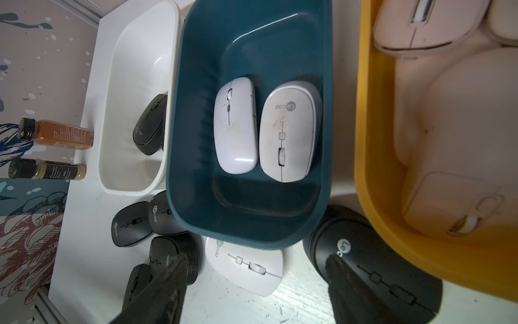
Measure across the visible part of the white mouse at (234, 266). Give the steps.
Real span ≈ 8.1 cm
Edges: (208, 262), (282, 275)
Span in pixels = sqrt((282 - 208)^2 + (275 - 262)^2) = 75 px
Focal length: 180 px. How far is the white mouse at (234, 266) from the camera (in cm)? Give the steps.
Distance = focal length * real span / span in pixels = 180 * 8.1 / 75 = 19.4 cm
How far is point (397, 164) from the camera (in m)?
0.144
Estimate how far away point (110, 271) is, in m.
0.341
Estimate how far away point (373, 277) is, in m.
0.131
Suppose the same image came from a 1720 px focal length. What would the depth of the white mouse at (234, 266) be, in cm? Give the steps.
Distance = focal length * real span / span in pixels = 1720 * 8.1 / 75 = 185.8 cm
